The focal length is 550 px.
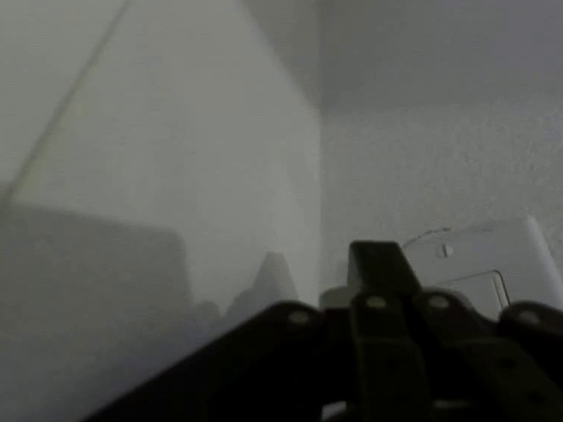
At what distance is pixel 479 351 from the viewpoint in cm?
10.1

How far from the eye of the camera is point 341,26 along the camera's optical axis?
0.43 m

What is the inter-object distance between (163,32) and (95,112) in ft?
0.20

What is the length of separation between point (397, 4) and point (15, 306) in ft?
1.20

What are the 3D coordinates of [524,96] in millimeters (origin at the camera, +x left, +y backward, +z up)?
(-121, -278, 57)

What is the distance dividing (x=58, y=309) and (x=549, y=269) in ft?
0.55

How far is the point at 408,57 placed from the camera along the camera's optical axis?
0.35 metres

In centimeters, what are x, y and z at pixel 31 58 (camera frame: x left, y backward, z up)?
(6.0, -13.1, 3.6)

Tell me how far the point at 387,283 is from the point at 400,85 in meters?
0.22

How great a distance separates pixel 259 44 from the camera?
297mm

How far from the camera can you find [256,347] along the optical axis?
4.25 inches

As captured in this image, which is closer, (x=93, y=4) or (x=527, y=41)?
(x=93, y=4)

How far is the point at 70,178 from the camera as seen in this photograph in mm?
135

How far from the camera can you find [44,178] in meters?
0.13

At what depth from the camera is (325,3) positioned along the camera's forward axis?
47.0 centimetres

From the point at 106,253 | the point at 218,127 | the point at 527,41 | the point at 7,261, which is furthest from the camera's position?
the point at 527,41

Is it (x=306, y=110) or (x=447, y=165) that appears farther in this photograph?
(x=306, y=110)
